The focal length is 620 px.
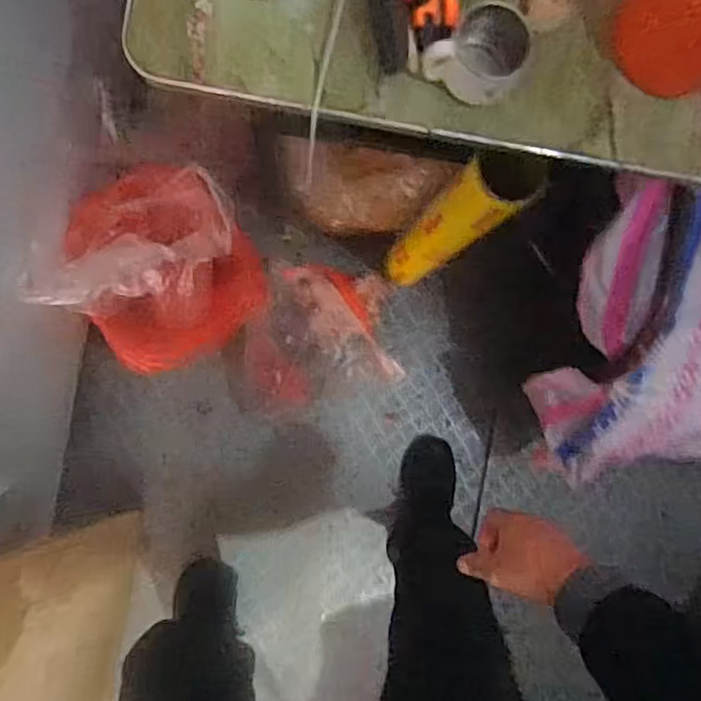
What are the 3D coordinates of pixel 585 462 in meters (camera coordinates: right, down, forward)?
(0.362, 0.172, 0.943)

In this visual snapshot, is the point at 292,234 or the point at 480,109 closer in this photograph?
the point at 480,109

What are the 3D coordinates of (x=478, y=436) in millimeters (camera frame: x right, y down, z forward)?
(265, 177, 1272)

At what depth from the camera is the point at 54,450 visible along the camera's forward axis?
1095 mm

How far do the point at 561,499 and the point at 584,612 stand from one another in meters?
0.852

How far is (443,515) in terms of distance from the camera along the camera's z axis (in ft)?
4.099

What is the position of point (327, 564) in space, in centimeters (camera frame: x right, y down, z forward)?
(-4.6, 42.7, 123.3)

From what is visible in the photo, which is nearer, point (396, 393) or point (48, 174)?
point (48, 174)

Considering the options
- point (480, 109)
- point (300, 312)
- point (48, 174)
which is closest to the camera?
point (480, 109)

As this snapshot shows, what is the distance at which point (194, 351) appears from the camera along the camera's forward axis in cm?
111.4

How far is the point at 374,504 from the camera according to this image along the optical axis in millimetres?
1238

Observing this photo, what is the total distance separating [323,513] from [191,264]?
0.578 metres

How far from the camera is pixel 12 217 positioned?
0.799m

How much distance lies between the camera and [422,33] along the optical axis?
548mm

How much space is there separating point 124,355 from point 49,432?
7.70 inches

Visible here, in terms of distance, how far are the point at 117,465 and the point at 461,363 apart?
27.95 inches

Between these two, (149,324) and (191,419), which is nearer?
(149,324)

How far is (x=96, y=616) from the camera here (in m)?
1.057

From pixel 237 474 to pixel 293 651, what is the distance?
36.2cm

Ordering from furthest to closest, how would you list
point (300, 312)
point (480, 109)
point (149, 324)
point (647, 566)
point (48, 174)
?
1. point (647, 566)
2. point (300, 312)
3. point (149, 324)
4. point (48, 174)
5. point (480, 109)

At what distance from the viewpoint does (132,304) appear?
100.1 cm

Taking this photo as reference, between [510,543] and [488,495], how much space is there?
28.09 inches

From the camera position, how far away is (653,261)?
78.7 cm
